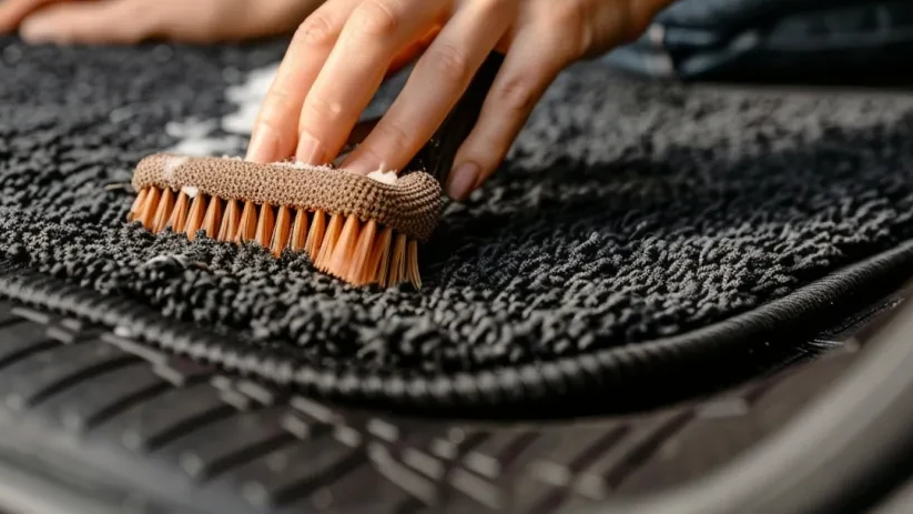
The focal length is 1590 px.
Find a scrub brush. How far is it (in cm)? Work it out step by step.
Pixel: (315, 200)
Edges: (128, 218), (442, 190)
Size in pixels = √((442 − 128)² + (218 − 190)²) = 315 px
Physical size ≈ 11.0 cm
Distance from the camera = focal length × physical size / size in pixels = 1590 × 11.0 / 315 = 55.5 cm
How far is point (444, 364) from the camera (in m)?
0.494
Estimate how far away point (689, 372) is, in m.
0.503
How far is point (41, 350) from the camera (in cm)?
49.9
